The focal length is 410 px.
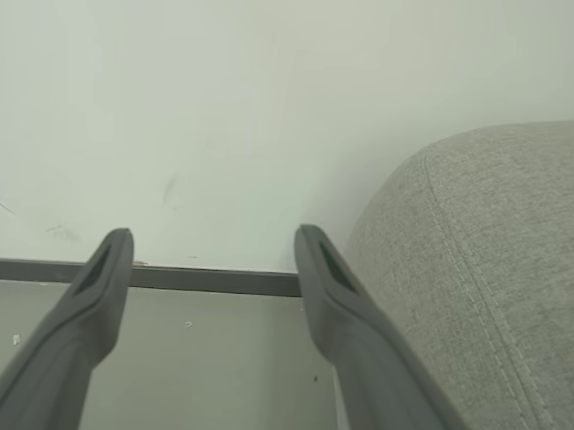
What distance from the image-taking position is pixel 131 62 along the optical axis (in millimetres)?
383

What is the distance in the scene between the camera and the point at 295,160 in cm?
46.2

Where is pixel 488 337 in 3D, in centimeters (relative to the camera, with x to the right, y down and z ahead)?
(8.5, 5.3, 19.5)

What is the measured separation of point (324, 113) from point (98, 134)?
24.7 centimetres

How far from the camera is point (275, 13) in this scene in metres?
0.363

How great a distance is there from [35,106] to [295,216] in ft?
1.084

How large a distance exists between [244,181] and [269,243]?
0.347 ft

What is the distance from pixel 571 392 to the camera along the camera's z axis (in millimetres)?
164

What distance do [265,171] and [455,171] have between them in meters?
0.229

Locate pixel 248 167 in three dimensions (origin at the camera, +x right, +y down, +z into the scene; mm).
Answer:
(-43, -54, 467)

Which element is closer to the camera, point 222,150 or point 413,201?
point 413,201

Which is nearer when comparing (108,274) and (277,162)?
(108,274)

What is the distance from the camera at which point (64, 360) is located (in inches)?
2.60

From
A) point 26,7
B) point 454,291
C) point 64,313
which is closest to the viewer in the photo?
point 64,313

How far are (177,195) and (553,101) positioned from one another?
0.382m

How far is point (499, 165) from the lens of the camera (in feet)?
0.879

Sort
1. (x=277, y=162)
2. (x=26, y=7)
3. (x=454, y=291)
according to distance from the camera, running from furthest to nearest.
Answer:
(x=277, y=162) → (x=26, y=7) → (x=454, y=291)

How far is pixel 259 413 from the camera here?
0.474 metres

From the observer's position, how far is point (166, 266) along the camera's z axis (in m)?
0.579

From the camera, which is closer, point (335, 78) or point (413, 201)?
point (413, 201)

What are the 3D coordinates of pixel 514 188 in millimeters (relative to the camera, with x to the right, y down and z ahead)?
(120, -14, 249)

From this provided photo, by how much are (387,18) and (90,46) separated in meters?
0.272

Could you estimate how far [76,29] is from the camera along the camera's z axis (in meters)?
0.359
